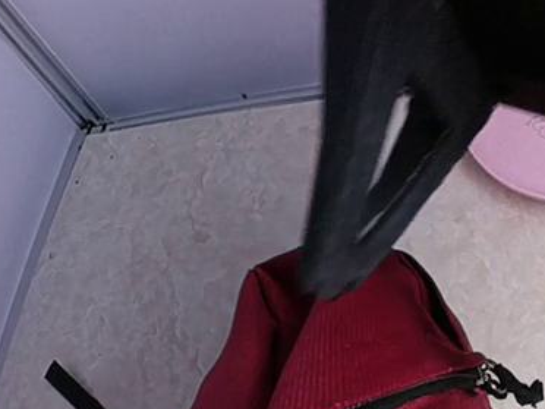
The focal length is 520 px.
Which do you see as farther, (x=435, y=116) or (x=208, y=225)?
(x=208, y=225)

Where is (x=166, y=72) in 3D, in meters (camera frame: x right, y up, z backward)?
(-0.146, 0.183, -0.693)

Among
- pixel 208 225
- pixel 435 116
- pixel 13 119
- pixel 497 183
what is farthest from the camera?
pixel 13 119

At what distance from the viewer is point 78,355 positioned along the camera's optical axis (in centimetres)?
51.8

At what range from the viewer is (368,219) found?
0.411 ft

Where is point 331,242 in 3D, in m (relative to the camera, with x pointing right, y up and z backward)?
(0.014, -0.009, -0.118)

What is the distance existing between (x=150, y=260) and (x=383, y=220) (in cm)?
46.1

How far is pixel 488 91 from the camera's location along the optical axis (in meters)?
0.142

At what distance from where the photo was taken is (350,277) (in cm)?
12.7

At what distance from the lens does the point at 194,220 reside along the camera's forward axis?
56.6cm

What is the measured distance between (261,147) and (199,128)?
10.0cm

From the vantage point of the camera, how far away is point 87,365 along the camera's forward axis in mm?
507

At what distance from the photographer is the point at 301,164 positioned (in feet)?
1.827

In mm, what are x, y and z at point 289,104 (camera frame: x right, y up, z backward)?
(21, 119, -613)

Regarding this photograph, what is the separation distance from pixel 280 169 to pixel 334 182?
45.0 cm

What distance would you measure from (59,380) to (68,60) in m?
0.444

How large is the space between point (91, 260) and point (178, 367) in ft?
0.620

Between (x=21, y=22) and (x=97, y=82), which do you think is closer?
(x=21, y=22)

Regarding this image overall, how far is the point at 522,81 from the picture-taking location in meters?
0.129

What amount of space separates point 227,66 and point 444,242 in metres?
0.378

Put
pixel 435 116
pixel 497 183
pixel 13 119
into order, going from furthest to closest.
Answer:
pixel 13 119 → pixel 497 183 → pixel 435 116

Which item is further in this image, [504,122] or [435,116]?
[504,122]

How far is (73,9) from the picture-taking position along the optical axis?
60.7cm
